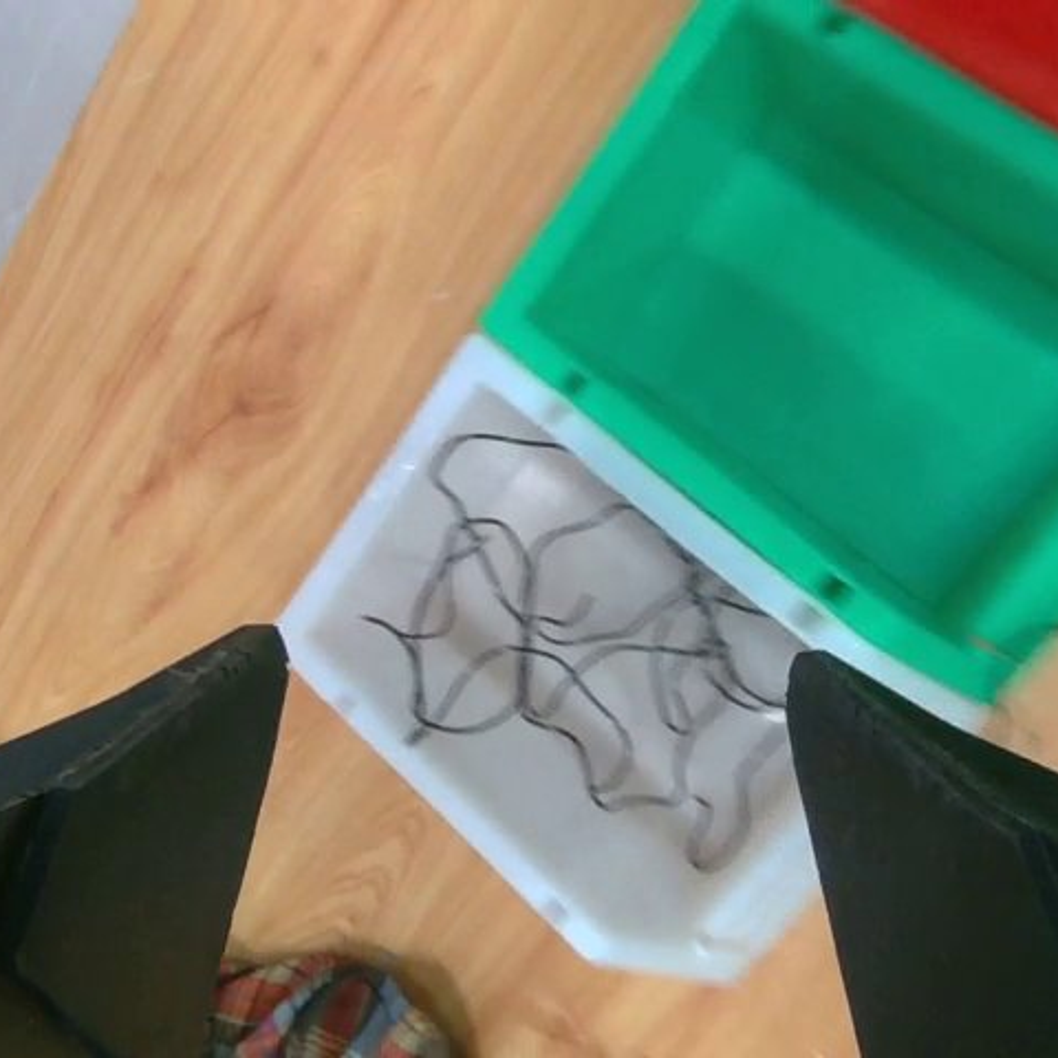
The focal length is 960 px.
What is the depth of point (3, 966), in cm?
7.3
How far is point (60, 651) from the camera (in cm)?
44.1
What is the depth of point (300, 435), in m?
0.390
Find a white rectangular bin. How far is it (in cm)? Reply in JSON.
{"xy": [569, 695], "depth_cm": 34.6}
